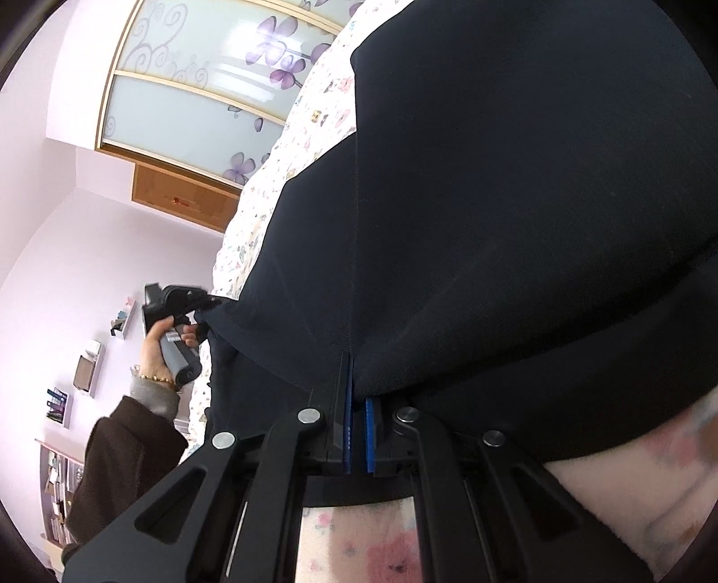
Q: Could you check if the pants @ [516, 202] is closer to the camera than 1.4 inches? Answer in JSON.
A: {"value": false}
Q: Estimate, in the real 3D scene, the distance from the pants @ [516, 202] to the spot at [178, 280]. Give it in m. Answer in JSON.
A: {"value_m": 3.278}
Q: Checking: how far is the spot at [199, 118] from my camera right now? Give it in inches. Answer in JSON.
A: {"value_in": 66.6}
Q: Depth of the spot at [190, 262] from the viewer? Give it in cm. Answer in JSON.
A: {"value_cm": 287.3}
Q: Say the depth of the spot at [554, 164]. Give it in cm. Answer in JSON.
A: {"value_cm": 7.3}
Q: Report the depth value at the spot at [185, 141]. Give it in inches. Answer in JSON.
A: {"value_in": 71.4}
